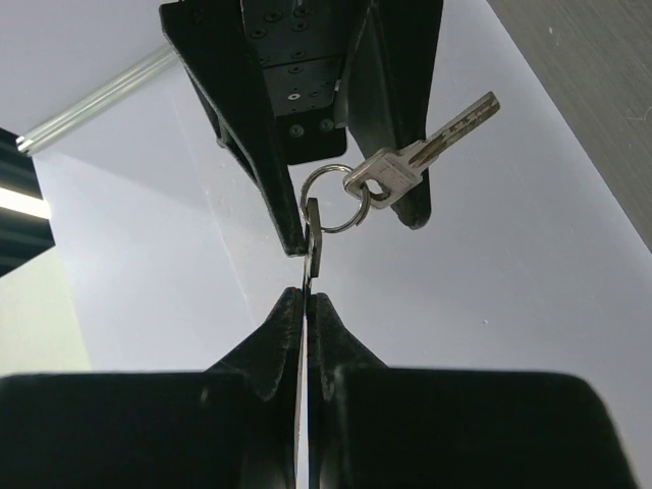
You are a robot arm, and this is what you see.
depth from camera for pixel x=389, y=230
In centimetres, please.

Estimated at 72.8 cm.

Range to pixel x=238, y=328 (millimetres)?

Looks like 777 mm.

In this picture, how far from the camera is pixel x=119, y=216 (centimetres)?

88.5 cm.

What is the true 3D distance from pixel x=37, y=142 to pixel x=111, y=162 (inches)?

It's about 8.3 in.

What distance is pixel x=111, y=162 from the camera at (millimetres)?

911 mm, roughly.

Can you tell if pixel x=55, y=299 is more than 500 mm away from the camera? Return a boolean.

true

